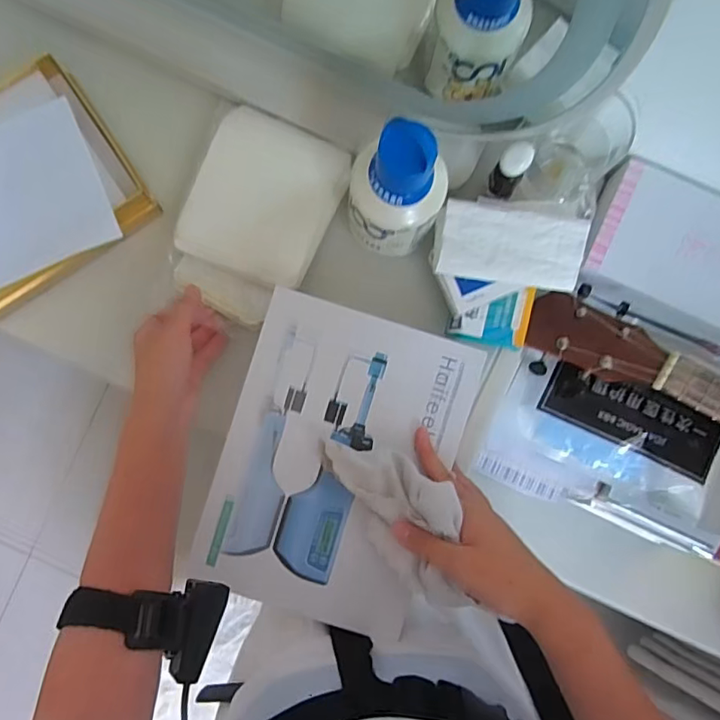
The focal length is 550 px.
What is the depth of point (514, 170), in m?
0.47
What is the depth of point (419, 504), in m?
0.39
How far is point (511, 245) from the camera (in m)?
0.46
